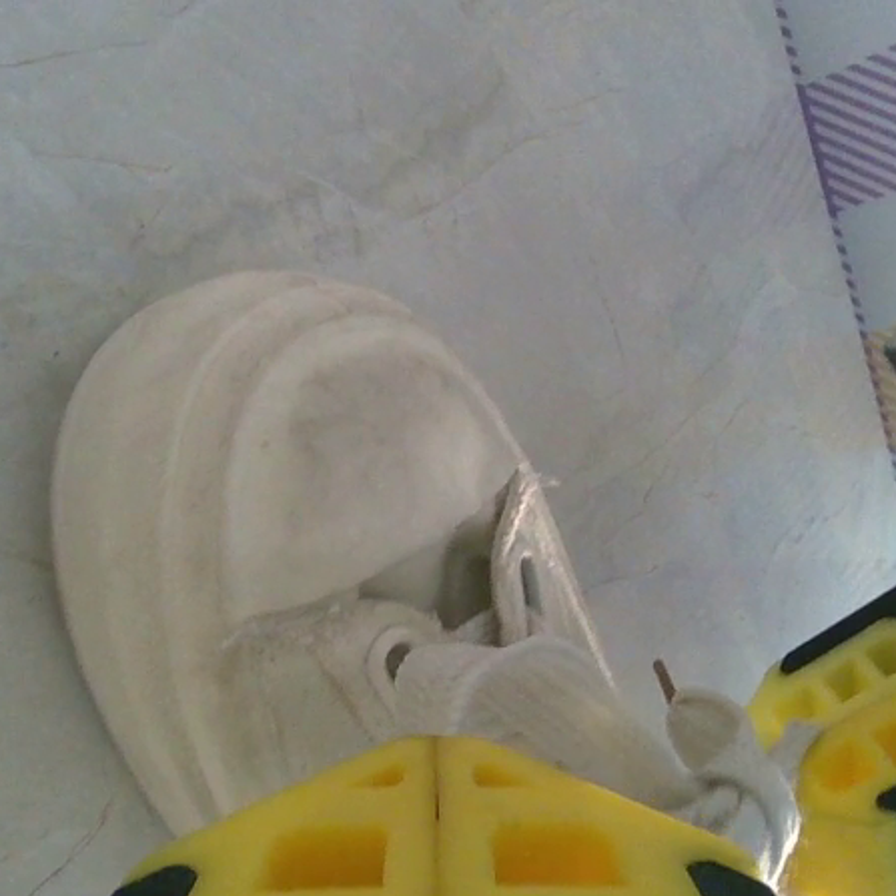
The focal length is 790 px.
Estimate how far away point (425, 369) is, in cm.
13.4
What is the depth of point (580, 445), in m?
0.257
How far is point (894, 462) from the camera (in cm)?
57.5
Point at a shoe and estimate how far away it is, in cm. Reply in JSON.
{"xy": [311, 560], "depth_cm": 11.7}
